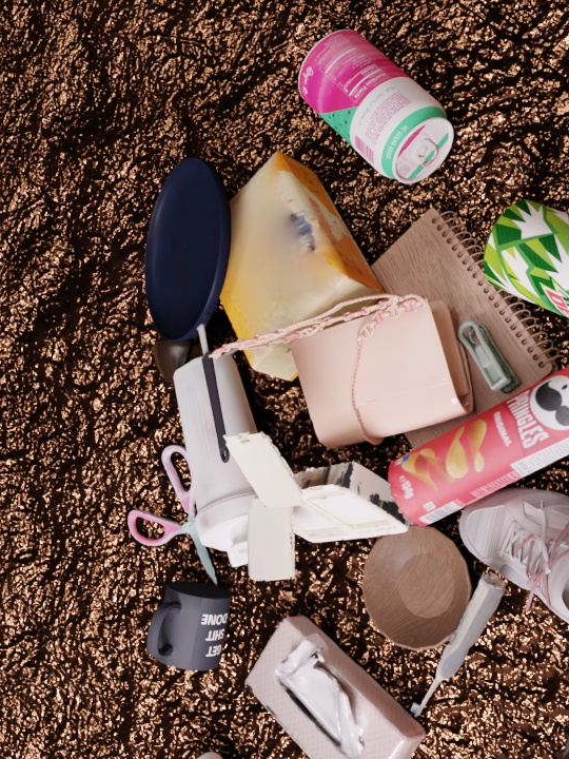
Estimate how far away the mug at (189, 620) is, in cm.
102.8
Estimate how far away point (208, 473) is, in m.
0.987
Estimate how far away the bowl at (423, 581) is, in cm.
91.9
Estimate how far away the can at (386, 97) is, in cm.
97.4
